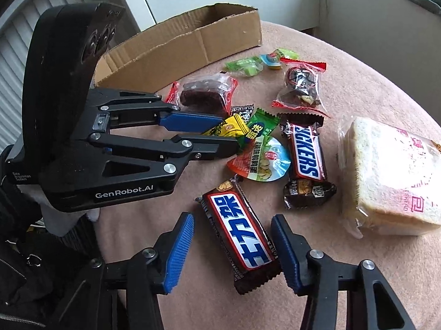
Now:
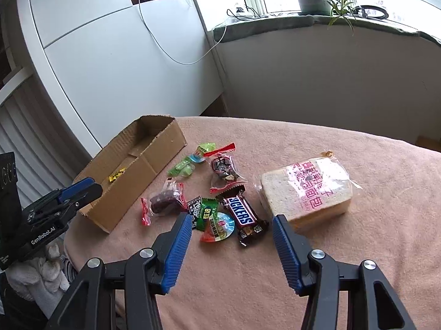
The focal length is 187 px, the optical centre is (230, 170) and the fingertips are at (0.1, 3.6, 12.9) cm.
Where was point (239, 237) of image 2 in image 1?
[285, 190]
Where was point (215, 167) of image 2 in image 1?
[291, 77]
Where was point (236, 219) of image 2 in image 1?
[295, 161]
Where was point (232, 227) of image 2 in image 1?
[283, 170]
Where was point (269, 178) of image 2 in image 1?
[365, 128]
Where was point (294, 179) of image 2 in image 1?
[399, 151]
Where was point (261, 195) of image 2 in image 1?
[342, 147]
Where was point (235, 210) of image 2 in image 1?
[299, 146]
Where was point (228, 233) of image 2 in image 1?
[272, 176]
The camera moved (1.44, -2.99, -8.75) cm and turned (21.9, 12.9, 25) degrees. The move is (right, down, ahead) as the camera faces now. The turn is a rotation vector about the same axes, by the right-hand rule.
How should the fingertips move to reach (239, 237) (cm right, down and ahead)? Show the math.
In image 1: (285, 190)
Lens distortion: small
With the camera's turn undone = (285, 190) rotated by (-21.9, -12.9, -25) degrees = (265, 246)
Parallax in x = 265 − 239 = 26 px
Pixels from centre = 265 − 230 = 35 px
Depth = (focal length × move right − pixels from centre × move ahead) ÷ parallax = (187 × 1.44 − 35 × (-8.75)) ÷ 26 = (269.28 − (-306.25)) ÷ 26 = 575.53 ÷ 26 = 22.1 cm
Right of the camera ≈ 1.1 cm
Down from the camera ≈ 8.3 cm
Offset = (right, down, depth) − fingertips = (1.1, 8.3, 22.1) − (0.1, 3.6, 12.9) = (1.0, 4.7, 9.2) cm
Between the fingers? no
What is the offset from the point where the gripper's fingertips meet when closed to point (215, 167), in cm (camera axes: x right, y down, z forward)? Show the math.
In image 1: (291, 77)
Lens distortion: too large to triangulate
Depth ≈ 27.6 cm
Right of the camera = (x − centre x) × depth ÷ focal length = (215 − 230) × 27.6 ÷ 187 = -2.2 cm
Down from the camera = (y − centre y) × depth ÷ focal length = (167 − 170) × 27.6 ÷ 187 = -0.4 cm
Offset = (right, down, depth) − fingertips = (-2.2, -0.4, 27.6) − (0.1, 3.6, 12.9) = (-2.3, -4.0, 14.7) cm
Between the fingers? no
